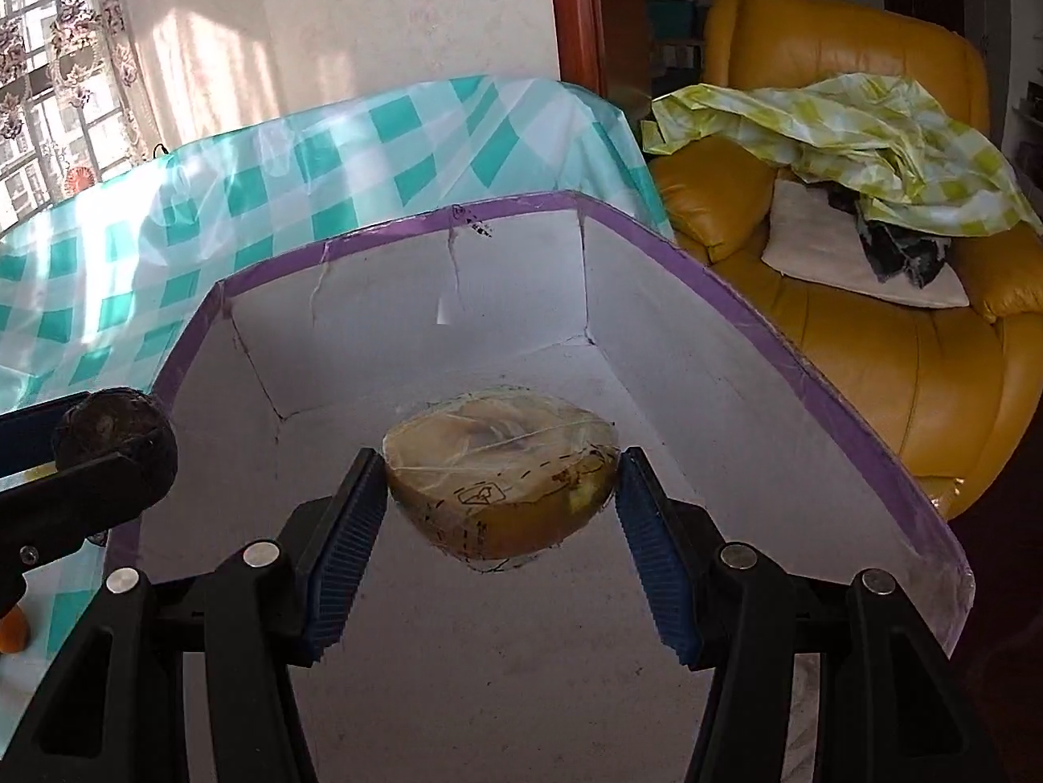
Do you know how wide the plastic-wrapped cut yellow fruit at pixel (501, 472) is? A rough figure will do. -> 2 inches
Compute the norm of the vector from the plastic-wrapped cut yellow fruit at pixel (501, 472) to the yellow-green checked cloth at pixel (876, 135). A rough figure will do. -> 40 inches
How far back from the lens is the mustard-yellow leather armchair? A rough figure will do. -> 23 inches
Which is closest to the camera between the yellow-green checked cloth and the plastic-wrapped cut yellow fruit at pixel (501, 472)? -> The plastic-wrapped cut yellow fruit
